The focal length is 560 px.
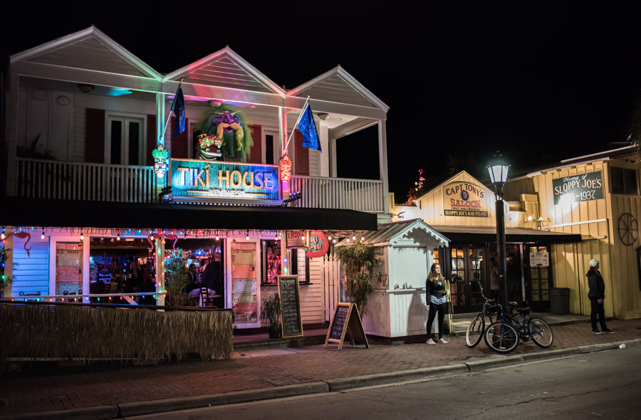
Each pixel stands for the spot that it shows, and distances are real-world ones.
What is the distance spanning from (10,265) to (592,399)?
444 inches

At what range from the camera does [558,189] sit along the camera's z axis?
19.1 metres

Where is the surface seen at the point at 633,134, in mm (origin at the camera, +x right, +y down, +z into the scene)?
(9032, -2189, 16281)

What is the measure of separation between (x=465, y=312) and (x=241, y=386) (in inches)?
387

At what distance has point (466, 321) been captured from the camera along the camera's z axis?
628 inches

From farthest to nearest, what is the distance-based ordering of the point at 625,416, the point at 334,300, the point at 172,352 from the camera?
1. the point at 334,300
2. the point at 172,352
3. the point at 625,416

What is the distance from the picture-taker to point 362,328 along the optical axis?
12531 mm

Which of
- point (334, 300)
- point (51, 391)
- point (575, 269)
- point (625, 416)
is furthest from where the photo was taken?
point (575, 269)

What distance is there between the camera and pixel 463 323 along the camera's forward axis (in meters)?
15.5

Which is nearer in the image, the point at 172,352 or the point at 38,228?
the point at 172,352

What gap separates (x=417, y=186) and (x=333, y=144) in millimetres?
11685

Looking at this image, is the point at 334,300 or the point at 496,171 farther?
the point at 334,300

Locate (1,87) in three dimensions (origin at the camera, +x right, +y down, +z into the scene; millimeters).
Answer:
(-7339, -2829, 12992)

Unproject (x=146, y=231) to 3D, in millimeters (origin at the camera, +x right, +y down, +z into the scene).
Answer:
(-4207, 525, 13633)

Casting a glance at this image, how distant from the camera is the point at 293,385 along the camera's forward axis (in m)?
8.70

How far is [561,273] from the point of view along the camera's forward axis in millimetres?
18797

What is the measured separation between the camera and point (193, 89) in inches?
532

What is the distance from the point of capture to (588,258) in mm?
18047

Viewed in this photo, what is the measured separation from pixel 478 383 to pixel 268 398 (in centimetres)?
330

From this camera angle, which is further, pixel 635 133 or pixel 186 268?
pixel 635 133

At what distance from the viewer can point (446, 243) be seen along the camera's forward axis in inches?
550

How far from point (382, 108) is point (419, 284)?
529cm

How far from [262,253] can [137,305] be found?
15.8ft
